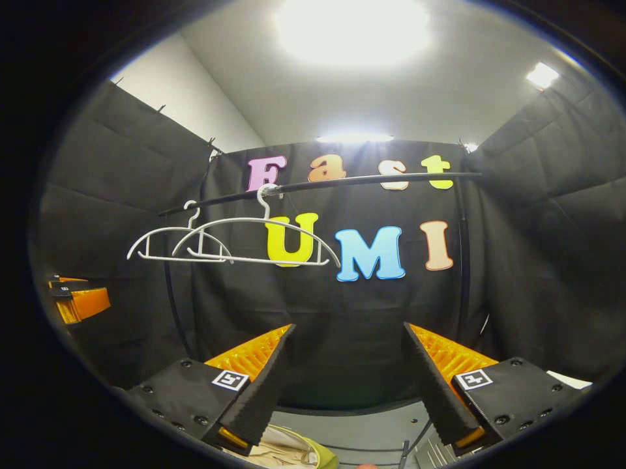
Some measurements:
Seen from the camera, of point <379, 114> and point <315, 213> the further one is point <379, 114>.
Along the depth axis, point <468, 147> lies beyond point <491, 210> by one foot.
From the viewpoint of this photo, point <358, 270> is four feet away.
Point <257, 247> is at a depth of four feet.
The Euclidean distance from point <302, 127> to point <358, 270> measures ten feet.
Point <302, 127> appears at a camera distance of ten feet.
